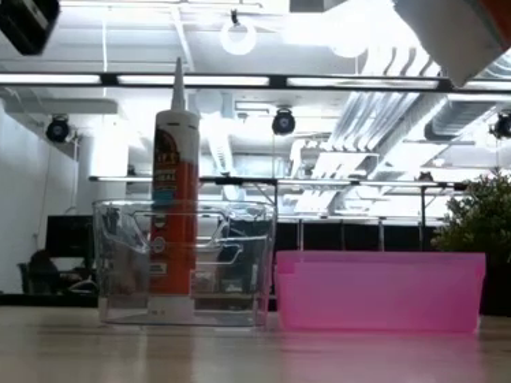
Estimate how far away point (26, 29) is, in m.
0.325
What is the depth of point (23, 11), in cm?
33.9
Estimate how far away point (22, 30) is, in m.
0.322
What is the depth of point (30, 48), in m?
0.338
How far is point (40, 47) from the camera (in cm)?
33.9
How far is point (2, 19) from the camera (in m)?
0.315
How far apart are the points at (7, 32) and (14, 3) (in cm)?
2.6
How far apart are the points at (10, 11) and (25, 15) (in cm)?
1.3
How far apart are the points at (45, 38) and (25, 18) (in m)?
0.023
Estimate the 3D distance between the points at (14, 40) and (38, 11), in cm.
3.2
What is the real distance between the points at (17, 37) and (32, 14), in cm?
2.7
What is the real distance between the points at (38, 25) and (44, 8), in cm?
2.1
